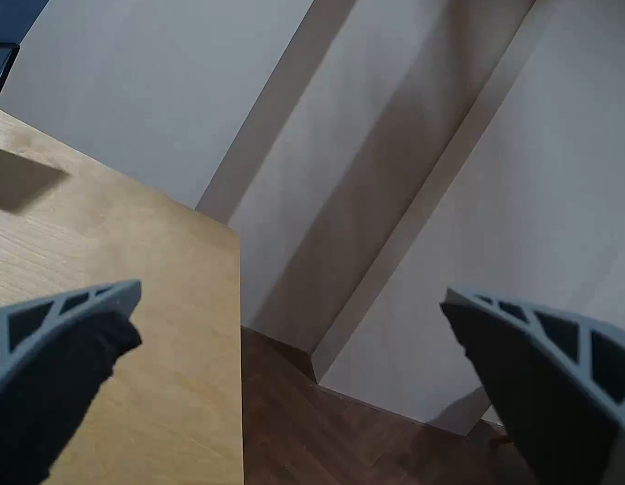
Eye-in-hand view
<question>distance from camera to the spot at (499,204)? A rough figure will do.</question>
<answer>Roughly 176 centimeters</answer>
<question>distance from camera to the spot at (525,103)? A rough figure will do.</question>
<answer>Roughly 161 centimeters</answer>
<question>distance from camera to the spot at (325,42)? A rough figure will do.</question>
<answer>Roughly 158 centimeters</answer>
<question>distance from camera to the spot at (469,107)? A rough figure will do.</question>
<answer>Roughly 178 centimeters</answer>
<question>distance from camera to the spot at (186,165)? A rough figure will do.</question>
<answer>Roughly 147 centimeters</answer>
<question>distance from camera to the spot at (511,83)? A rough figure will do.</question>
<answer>Roughly 158 centimeters</answer>
